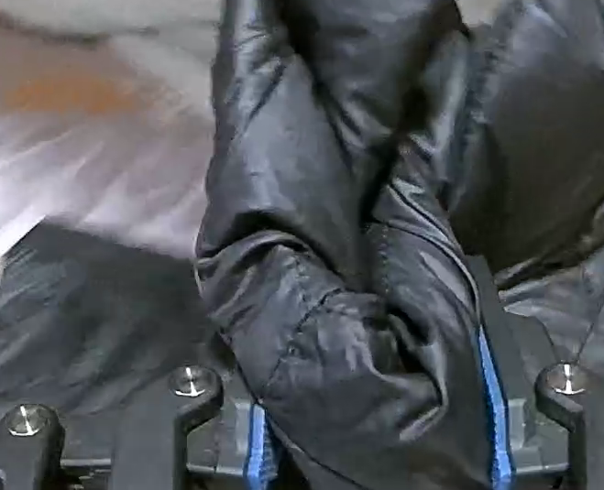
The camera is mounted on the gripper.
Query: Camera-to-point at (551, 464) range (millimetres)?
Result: The depth is 67 mm.
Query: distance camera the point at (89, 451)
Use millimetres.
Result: It's about 77 mm away.
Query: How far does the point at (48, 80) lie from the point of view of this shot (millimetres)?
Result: Its depth is about 535 mm.
